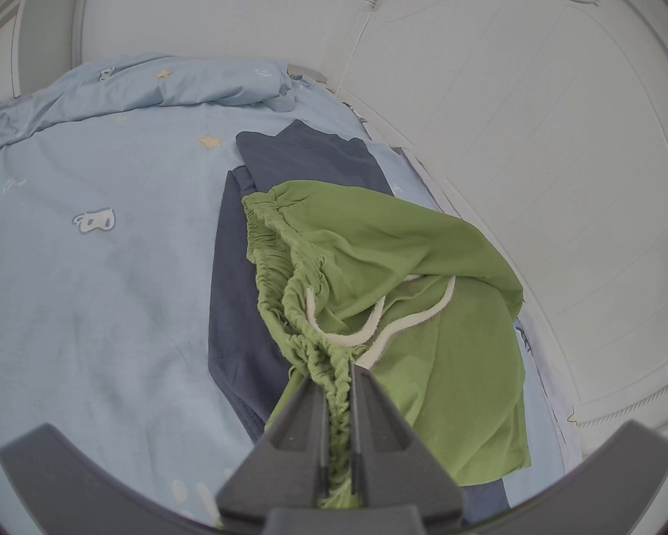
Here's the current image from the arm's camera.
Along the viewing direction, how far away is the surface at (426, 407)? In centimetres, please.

11.6

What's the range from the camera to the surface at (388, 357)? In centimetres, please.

13.2

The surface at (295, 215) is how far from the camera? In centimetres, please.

18.2

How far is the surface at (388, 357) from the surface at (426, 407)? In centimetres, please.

4.2

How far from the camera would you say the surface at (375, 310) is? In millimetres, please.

148

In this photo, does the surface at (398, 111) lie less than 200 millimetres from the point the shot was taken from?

no

